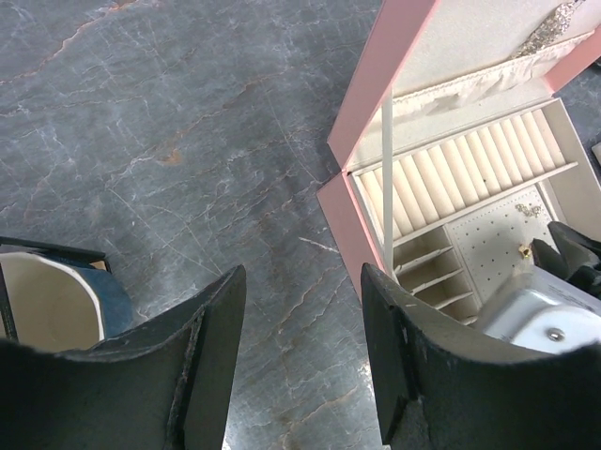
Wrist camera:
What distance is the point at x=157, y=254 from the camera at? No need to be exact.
32 centimeters

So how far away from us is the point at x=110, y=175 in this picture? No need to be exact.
31 centimeters

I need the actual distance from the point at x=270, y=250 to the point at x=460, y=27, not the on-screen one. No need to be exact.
22 centimeters

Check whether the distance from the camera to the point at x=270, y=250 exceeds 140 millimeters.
yes

